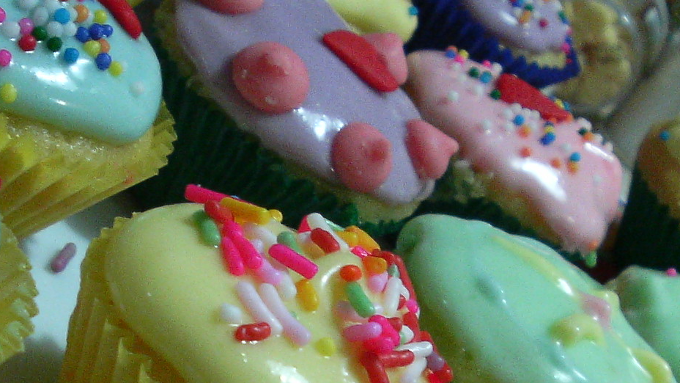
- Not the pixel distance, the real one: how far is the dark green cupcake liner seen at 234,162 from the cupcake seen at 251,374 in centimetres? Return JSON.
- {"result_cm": 8.2}
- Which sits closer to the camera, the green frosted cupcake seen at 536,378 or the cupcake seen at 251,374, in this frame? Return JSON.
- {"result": "cupcake"}
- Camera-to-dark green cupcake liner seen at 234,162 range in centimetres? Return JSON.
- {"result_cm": 28.4}
